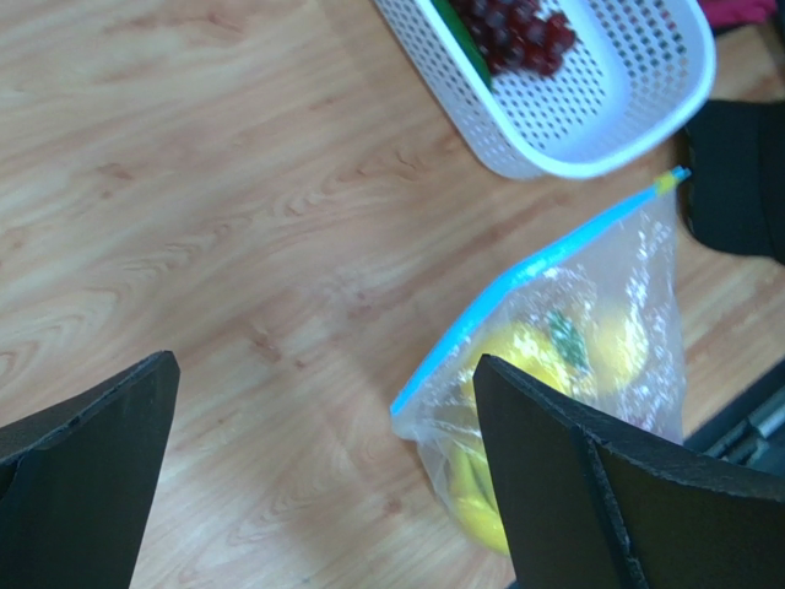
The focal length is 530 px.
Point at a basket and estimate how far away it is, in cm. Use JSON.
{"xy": [566, 125], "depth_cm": 51.3}
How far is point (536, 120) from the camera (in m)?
0.506
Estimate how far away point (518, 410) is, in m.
0.116
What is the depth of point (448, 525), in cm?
44.7
